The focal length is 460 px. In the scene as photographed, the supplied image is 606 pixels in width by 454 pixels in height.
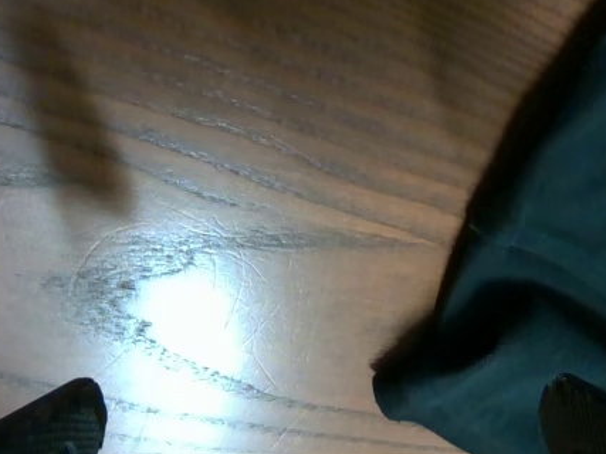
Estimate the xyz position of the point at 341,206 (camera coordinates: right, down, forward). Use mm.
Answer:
(12, -6, 144)

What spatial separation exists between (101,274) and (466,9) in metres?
0.128

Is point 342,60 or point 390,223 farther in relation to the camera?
point 390,223

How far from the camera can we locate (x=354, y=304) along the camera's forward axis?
159 millimetres

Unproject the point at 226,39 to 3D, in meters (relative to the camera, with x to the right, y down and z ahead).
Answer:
(-0.019, -0.047, 0.118)

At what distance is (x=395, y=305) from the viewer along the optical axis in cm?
16.4

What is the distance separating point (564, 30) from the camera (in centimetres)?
13.8

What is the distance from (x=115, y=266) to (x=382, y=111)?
0.293 ft

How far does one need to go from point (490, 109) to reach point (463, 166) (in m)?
0.019

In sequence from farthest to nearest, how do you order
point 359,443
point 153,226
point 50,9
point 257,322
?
point 359,443 → point 257,322 → point 153,226 → point 50,9

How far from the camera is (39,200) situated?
0.123 metres

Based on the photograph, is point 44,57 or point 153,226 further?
point 153,226

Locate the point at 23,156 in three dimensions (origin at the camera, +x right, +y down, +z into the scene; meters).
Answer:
(-0.070, -0.018, 0.118)

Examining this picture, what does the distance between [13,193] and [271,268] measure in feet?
0.238

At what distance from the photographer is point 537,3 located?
13.3 cm

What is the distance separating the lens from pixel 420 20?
0.127 meters

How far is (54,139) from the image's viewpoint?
118mm

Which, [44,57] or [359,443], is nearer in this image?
[44,57]

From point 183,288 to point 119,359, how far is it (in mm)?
32

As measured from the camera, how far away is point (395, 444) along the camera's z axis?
19.3 centimetres

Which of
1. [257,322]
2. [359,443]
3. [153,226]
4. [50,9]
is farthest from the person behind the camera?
[359,443]

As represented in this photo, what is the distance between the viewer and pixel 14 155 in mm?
118
